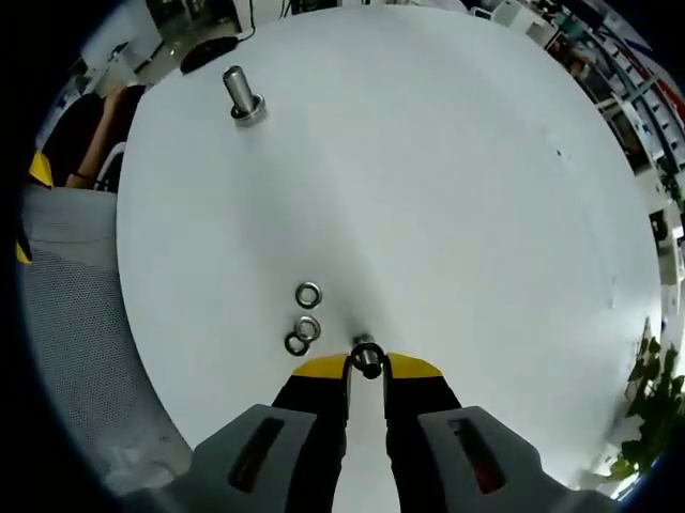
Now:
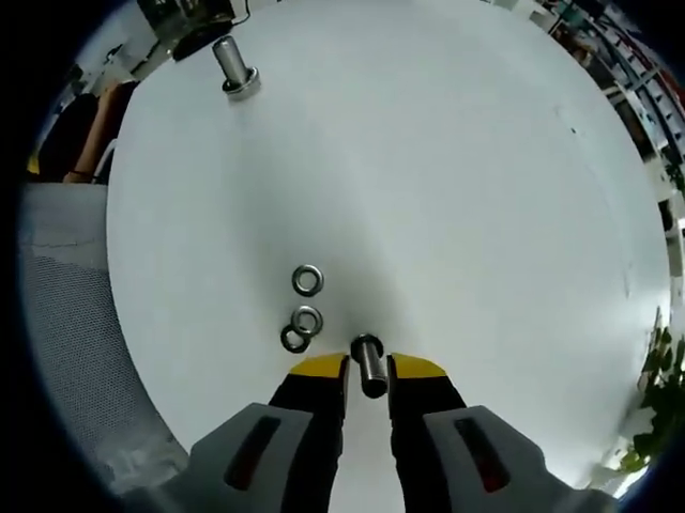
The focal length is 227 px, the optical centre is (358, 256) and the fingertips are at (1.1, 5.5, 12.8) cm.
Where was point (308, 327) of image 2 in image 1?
[308, 334]
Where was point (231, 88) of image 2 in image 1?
[240, 115]
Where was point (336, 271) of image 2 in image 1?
[333, 285]
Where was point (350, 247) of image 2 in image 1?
[345, 266]
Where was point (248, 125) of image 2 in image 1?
[255, 150]
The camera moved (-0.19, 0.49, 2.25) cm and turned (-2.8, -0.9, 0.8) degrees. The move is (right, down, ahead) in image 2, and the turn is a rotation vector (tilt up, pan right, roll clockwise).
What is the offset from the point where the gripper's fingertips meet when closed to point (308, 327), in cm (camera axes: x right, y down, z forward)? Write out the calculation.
In image 1: (308, 334)
Lens distortion: small
Corrected for the turn = (308, 334) rotated by (2.8, 0.9, -0.8) degrees = (313, 322)
Parallax in x = 313 - 308 = 5 px, too small to triangulate
Depth: about 12.8 cm
Right of the camera: about -3.0 cm
Down from the camera: about 4.2 cm
Offset = (right, down, depth) - fingertips = (-3.0, 4.2, 12.8) - (1.1, 5.5, 12.8) = (-4.1, -1.3, 0.0) cm
Between the fingers? maybe
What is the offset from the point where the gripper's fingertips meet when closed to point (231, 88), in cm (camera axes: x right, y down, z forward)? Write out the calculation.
In image 1: (240, 115)
Lens distortion: too large to triangulate
Depth: about 13.4 cm
Right of the camera: about -11.2 cm
Down from the camera: about -15.0 cm
Offset = (right, down, depth) - fingertips = (-11.2, -15.0, 13.4) - (1.1, 5.5, 12.8) = (-12.3, -20.5, 0.6) cm
Between the fingers? no
